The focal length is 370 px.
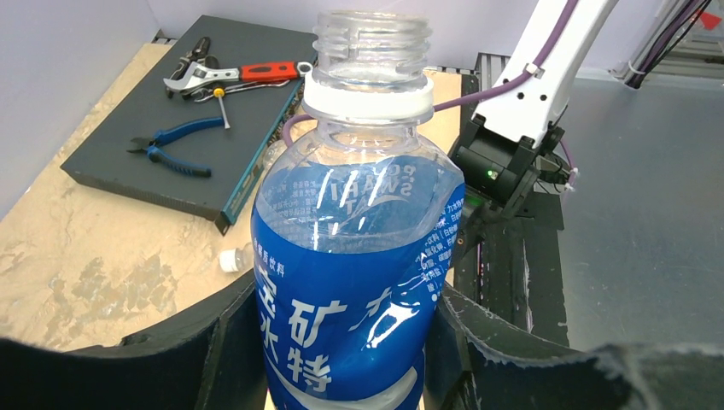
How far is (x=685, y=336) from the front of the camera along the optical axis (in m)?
0.473

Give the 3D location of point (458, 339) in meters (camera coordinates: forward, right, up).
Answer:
(0.078, 0.019, -0.028)

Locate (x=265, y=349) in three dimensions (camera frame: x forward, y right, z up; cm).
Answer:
(10.1, -2.8, -4.0)

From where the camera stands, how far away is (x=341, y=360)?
88 millimetres

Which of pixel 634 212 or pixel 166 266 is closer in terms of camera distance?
pixel 166 266

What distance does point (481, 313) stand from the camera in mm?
92

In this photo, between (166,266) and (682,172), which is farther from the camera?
(682,172)

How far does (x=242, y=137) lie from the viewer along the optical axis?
0.603 metres

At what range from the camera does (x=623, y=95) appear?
0.715 metres

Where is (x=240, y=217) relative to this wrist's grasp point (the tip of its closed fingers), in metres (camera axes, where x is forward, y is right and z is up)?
(0.423, -0.189, 0.008)

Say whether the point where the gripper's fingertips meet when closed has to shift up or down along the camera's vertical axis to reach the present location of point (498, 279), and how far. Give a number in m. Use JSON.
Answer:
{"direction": "down", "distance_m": 0.079}

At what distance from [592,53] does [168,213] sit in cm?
83.8

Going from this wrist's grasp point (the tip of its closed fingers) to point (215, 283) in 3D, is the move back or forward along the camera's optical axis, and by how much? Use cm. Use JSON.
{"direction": "forward", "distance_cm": 36.8}

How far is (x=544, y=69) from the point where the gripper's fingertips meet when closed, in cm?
26.2

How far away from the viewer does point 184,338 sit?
73mm

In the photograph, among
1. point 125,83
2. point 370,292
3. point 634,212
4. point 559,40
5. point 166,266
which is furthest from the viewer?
point 125,83

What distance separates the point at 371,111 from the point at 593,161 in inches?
26.50

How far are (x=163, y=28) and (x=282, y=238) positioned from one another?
39.22 inches

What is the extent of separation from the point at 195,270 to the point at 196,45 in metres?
0.460

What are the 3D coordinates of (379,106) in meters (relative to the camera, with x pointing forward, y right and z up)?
(0.080, 0.003, 0.022)

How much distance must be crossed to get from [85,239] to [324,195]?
632 millimetres

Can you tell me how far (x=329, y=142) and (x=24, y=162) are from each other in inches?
29.64

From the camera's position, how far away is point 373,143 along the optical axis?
0.087 metres

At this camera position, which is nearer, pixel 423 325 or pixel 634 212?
pixel 423 325

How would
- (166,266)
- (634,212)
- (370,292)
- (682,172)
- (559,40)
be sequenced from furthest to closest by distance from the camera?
(682,172)
(634,212)
(166,266)
(559,40)
(370,292)

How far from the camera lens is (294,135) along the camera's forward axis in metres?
0.665

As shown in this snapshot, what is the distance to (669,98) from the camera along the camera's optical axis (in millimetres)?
709
